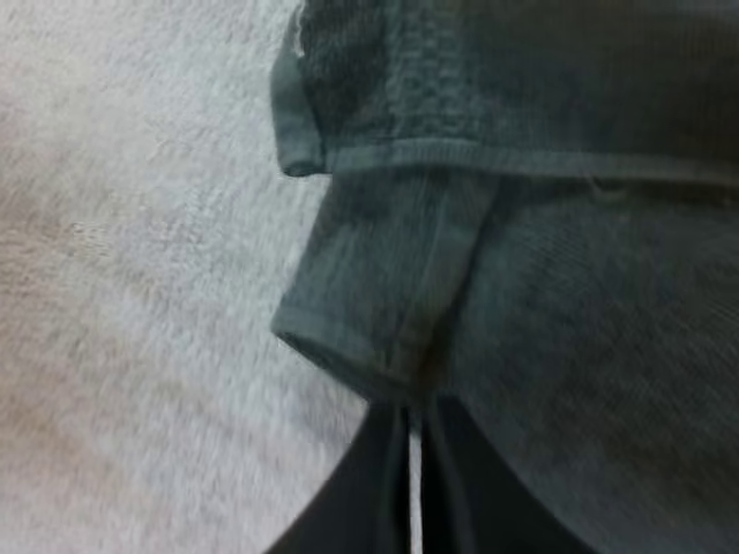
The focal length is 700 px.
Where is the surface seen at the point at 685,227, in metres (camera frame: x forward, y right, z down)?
(0.224, 0.097, -0.019)

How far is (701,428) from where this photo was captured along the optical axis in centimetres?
21.5

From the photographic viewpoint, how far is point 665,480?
0.218 metres

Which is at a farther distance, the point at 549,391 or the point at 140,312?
the point at 140,312

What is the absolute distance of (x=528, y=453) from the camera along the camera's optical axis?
237 mm

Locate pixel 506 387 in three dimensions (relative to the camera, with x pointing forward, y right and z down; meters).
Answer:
(0.242, 0.044, 0.034)

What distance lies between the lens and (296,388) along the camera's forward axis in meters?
0.280

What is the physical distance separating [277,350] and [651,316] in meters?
0.143

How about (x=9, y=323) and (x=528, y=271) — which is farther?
(x=9, y=323)

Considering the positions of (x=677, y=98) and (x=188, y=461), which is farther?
(x=188, y=461)

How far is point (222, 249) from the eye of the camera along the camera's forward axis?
0.305 metres

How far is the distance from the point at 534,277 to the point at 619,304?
2.9 centimetres

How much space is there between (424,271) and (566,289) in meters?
0.050

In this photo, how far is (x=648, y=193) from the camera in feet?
0.750

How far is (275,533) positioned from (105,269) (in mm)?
147

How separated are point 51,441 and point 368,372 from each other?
16.9cm

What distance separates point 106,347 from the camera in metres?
0.325

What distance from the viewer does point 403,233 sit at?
26.1 centimetres

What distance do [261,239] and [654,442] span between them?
170 mm

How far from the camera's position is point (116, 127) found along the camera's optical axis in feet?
1.107

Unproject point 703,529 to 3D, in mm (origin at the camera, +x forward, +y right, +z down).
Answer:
(212, 97, 72)
